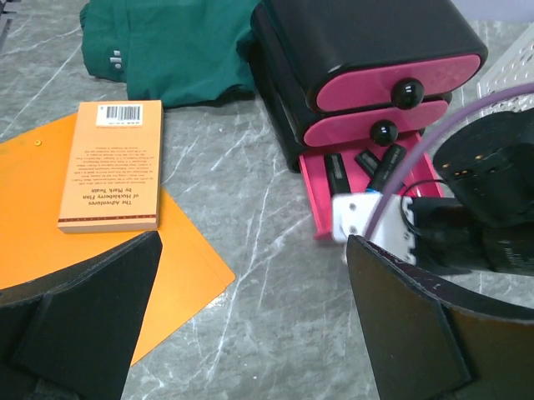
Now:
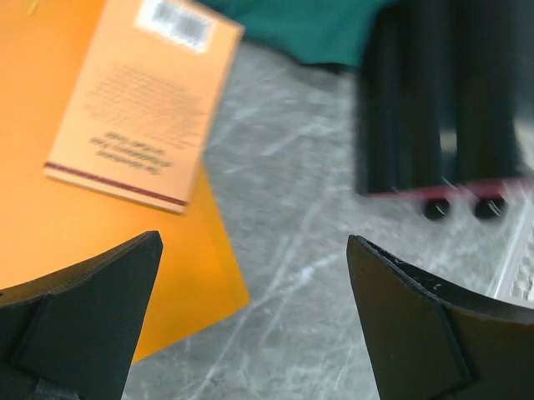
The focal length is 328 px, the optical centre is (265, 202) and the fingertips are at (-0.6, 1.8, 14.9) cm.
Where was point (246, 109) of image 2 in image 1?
[188, 147]
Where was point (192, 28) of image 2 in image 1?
[131, 113]
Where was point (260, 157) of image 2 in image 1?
[209, 172]
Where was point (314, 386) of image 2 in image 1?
[326, 336]
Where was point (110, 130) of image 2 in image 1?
[94, 187]
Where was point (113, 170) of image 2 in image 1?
[101, 210]
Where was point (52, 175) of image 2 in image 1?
[63, 226]
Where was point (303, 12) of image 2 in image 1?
[201, 73]
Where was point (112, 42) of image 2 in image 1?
[85, 139]
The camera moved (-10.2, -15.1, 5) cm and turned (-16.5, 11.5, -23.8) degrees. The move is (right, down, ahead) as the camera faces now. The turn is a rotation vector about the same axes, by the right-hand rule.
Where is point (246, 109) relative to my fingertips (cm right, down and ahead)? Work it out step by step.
In image 1: (188, 147)
Lens distortion: small
Corrected for the turn = (188, 147) rotated by (16.5, -11.5, 23.8) degrees = (159, -11)
Parallax in y = -11 - 109 = -120 px
Pixels from centre = -11 - 202 = -213 px
Depth = (focal length × move down - pixels from centre × move ahead) / parallax = (328 × (-15.1) - (-213) × 5) / (-120) = (-4952.8 - (-1065)) / (-120) = -3887.8 / (-120) = 32.4 cm
Right of the camera = (x - centre x) × depth / focal length = (246 - 265) × 32.4 / 328 = -1.9 cm
Down from the camera = (y - centre y) × depth / focal length = (109 - 202) × 32.4 / 328 = -9.2 cm
Offset = (right, down, depth) - fingertips = (-1.9, -9.2, 32.4) - (-0.6, 1.8, 14.9) = (-1.3, -11.0, 17.5) cm
Would the fingertips close on that exact spot? no
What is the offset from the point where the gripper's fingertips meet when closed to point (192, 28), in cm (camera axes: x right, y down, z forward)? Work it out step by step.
In image 1: (131, 113)
Lens distortion: small
Corrected for the turn = (131, 113) rotated by (16.5, -11.5, 23.8) degrees = (102, -95)
Parallax in y = -95 - 28 = -123 px
Pixels from centre = -95 - 202 = -297 px
Depth = (focal length × move down - pixels from centre × move ahead) / parallax = (328 × (-15.1) - (-297) × 5) / (-123) = (-4952.8 - (-1485)) / (-123) = -3467.8 / (-123) = 28.2 cm
Right of the camera ≈ -6.4 cm
Down from the camera ≈ -15.1 cm
Offset = (right, down, depth) - fingertips = (-6.4, -15.1, 28.2) - (-0.6, 1.8, 14.9) = (-5.8, -16.9, 13.3) cm
Would the fingertips close on that exact spot? no
